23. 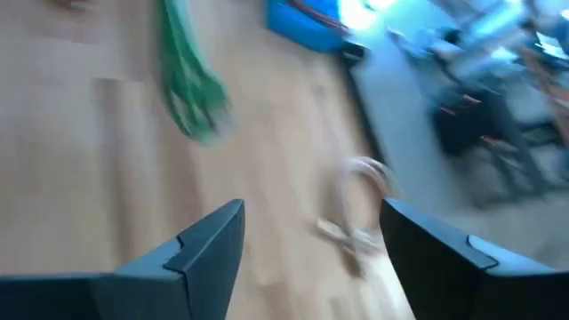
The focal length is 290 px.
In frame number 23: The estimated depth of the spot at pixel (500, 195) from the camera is 2.7 meters.
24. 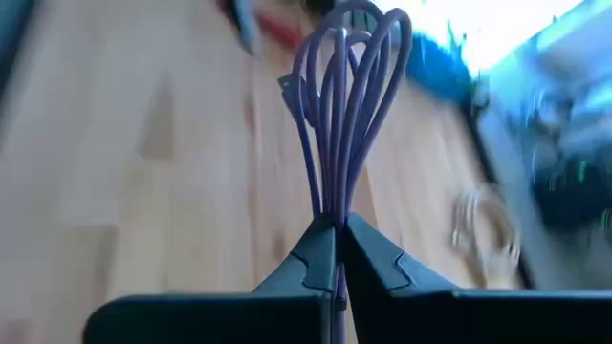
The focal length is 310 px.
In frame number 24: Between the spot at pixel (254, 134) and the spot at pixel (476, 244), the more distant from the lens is the spot at pixel (476, 244).
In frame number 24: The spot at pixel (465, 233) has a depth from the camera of 0.5 meters.
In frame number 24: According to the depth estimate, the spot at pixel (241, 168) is 0.4 meters from the camera.
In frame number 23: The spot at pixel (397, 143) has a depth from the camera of 2.3 meters.
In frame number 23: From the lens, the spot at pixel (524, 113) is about 2.5 meters away.
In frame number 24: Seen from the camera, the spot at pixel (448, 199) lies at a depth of 0.5 meters.
